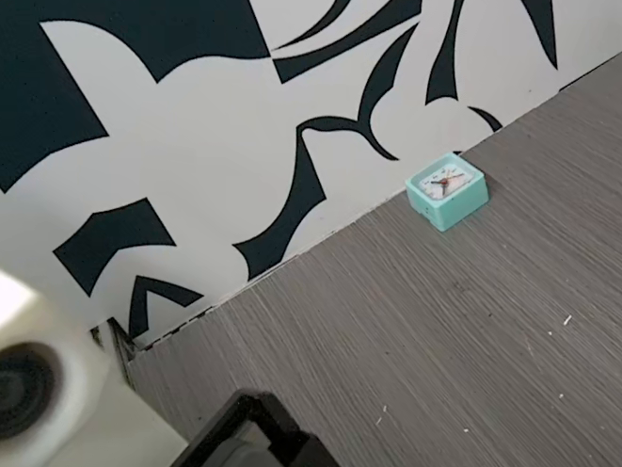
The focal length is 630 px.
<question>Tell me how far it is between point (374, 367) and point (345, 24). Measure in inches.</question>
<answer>12.8 inches</answer>
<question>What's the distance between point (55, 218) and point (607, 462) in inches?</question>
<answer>20.1 inches</answer>
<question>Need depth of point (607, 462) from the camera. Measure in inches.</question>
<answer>15.0 inches</answer>
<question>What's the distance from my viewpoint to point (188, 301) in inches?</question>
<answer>28.0 inches</answer>
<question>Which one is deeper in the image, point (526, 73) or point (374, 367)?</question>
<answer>point (526, 73)</answer>
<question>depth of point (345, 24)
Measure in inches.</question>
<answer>25.5 inches</answer>
